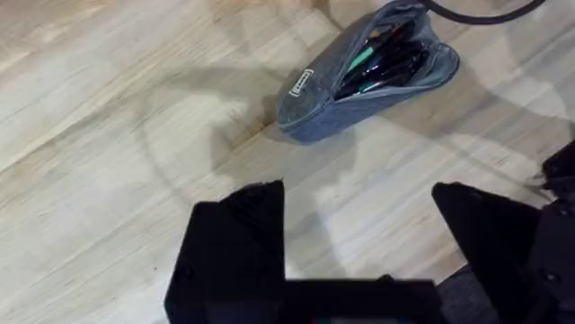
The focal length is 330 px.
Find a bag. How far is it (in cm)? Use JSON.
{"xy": [360, 94], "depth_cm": 36.4}
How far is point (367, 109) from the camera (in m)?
0.389
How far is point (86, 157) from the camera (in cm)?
41.5
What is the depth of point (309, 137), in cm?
41.5
